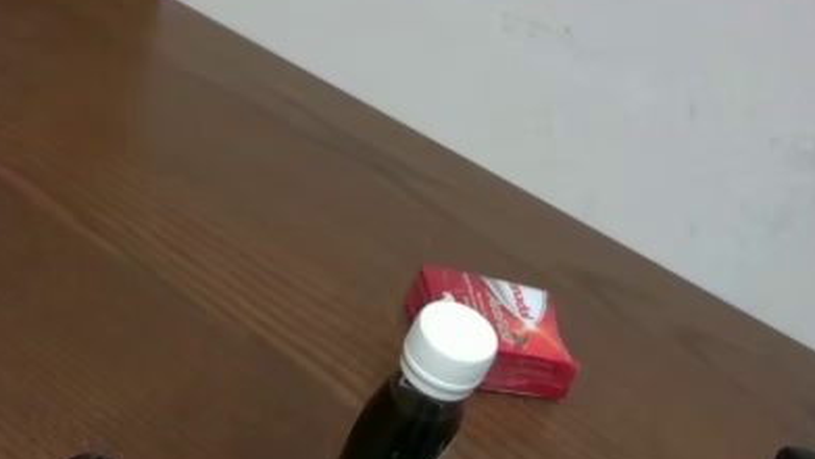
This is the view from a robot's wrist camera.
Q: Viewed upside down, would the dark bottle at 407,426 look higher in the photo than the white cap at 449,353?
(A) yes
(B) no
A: A
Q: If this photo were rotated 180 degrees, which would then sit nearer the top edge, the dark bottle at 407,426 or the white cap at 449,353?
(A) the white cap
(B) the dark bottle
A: B
